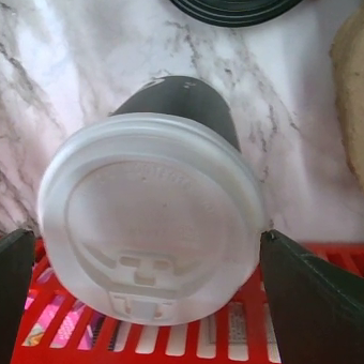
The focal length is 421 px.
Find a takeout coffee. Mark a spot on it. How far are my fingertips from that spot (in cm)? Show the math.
Where the fingertips would meet: at (146, 241), depth ≈ 14.9 cm
Takeout coffee: at (152, 209), depth ≈ 14.6 cm
Forward = object depth − fingertip depth = 14.6 − 14.9 = -0.3 cm
Right of the fingertips ≈ 0.2 cm
Down from the fingertips ≈ -1.1 cm
Straight-line distance = √(forward² + right² + down²) = √((-0.3)² + 0.2² + (-1.1)²) = 1.2 cm
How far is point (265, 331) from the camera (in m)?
0.208
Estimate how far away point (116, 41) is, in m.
0.236
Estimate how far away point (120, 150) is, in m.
0.138
